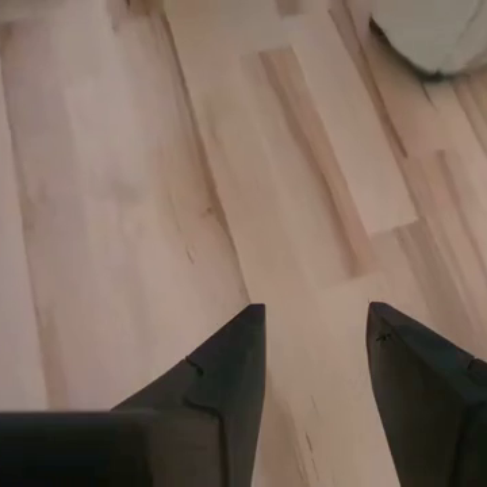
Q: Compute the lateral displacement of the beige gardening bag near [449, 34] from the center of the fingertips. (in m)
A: 0.101 to the right
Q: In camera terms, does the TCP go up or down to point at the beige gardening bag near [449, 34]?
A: up
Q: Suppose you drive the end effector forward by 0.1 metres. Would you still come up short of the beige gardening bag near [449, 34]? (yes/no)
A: yes
